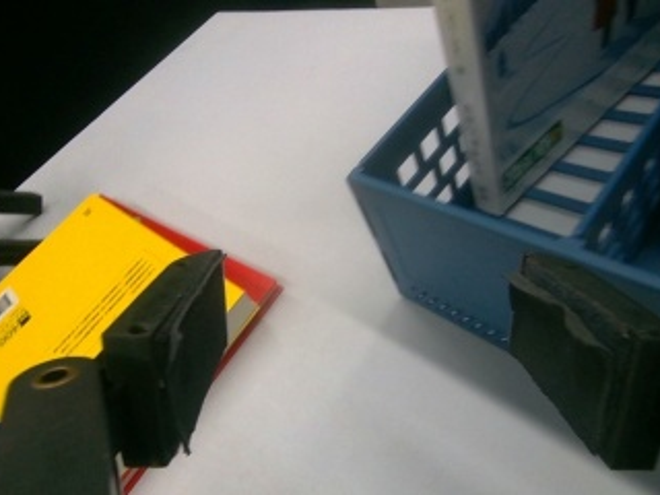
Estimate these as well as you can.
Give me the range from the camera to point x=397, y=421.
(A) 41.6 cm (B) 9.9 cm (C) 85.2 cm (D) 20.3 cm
(D) 20.3 cm
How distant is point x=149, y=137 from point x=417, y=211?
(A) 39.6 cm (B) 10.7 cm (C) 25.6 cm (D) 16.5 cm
(A) 39.6 cm
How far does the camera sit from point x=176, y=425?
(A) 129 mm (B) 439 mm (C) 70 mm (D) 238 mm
(C) 70 mm
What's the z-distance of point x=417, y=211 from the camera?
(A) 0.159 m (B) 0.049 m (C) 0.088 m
(A) 0.159 m
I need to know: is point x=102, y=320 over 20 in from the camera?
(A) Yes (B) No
(B) No
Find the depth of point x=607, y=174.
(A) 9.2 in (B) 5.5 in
(A) 9.2 in
